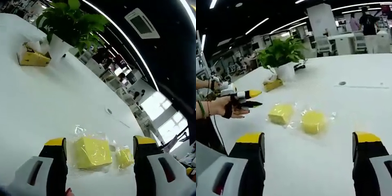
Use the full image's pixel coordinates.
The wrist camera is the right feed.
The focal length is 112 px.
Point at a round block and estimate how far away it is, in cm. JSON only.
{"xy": [312, 120], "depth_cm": 34.4}
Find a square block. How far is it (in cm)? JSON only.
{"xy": [280, 113], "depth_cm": 41.9}
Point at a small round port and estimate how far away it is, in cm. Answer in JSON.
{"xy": [341, 84], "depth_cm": 57.2}
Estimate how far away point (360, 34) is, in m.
2.590
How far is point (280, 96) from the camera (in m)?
0.632
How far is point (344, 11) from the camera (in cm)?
459.9
